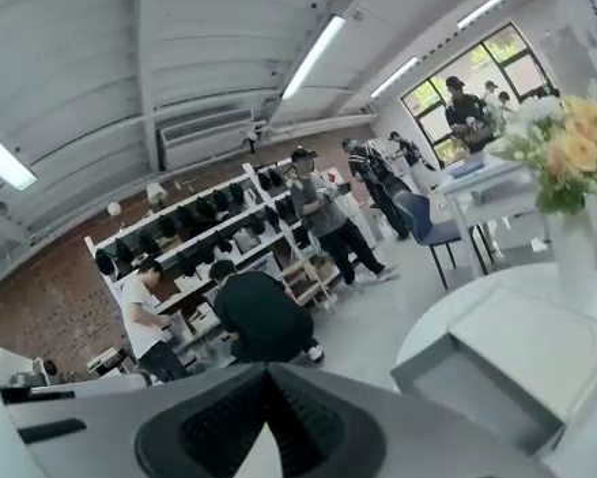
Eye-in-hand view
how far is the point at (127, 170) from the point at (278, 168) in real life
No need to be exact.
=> 7 feet
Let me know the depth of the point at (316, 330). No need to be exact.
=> 6 feet
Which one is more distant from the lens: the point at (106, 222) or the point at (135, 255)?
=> the point at (106, 222)
